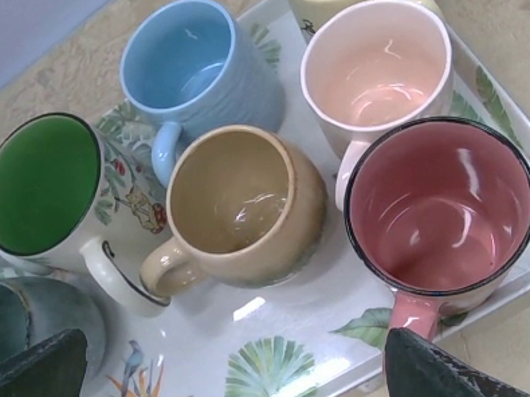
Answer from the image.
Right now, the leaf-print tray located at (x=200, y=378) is 0.255 m from the gripper tips.
